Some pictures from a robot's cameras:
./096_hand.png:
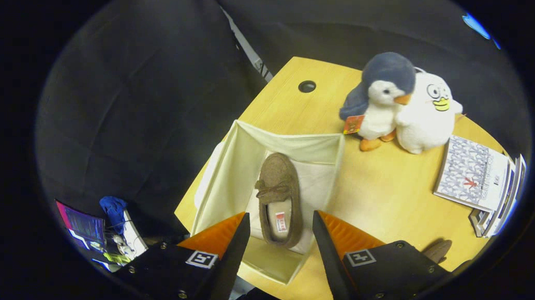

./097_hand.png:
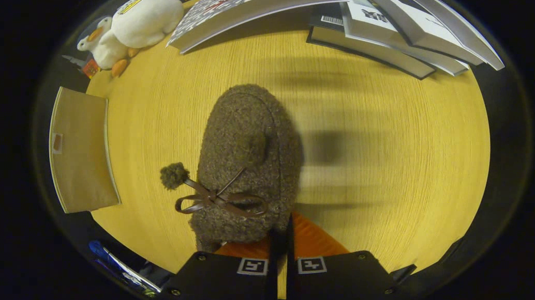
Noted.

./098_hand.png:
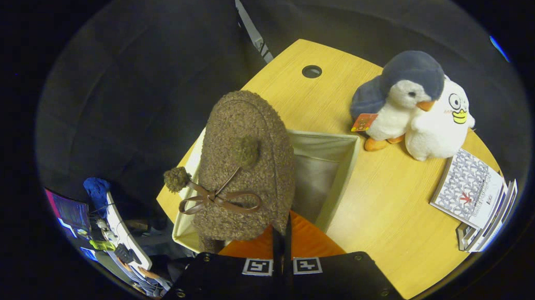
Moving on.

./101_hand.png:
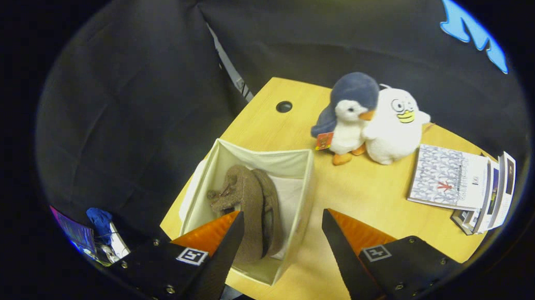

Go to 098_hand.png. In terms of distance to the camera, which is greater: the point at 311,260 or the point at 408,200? Farther: the point at 408,200
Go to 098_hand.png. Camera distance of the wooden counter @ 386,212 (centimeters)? It's roughly 27.4 cm from the lens.
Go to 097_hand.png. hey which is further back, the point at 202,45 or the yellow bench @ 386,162 the point at 202,45
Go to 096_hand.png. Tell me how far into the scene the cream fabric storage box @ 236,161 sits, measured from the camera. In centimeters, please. 32.9 cm, roughly.
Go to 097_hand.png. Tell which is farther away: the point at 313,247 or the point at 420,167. The point at 420,167 is further away.
